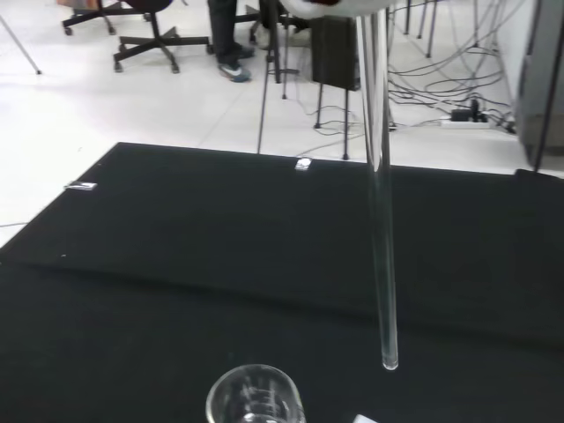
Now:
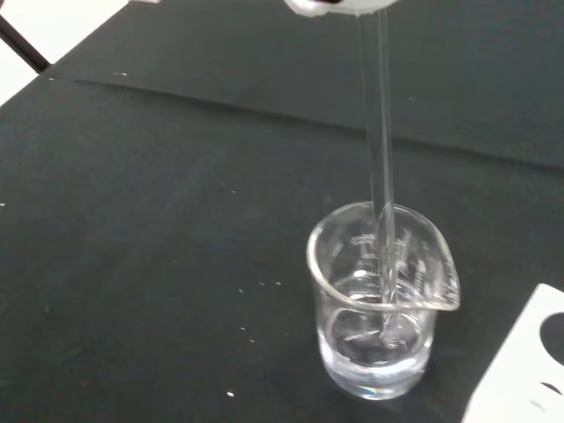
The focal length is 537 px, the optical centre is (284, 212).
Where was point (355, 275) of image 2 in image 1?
[245, 417]
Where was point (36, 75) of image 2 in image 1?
out of view
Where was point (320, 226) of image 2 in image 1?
[214, 386]
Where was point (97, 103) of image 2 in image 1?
[41, 283]
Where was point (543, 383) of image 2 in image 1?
out of view
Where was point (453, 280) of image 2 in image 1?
[302, 419]
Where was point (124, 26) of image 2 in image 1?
[63, 213]
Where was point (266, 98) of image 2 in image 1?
[182, 271]
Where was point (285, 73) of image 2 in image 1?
[197, 249]
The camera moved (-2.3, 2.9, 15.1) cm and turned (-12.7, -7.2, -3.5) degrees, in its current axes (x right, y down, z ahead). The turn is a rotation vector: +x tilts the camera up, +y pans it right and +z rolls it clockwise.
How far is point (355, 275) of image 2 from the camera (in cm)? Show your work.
In image 1: (245, 417)
Lens distortion: small
Without the rotation = (245, 417) rotated by (12.7, 7.2, 3.5) degrees = (305, 288)
Parallax in x = 305 - 355 = -50 px
Pixels from centre = 305 - 284 = 21 px
Depth = (focal length * move right - pixels from centre * move ahead) / parallax = (537 * (-2.3) - 21 * 15.1) / (-50) = (-1235.1 - 317.1) / (-50) = -1552.2 / (-50) = 31.0 cm
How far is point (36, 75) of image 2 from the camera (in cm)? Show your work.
In image 1: out of view, so can't triangulate
Estimated depth ~ 59.5 cm
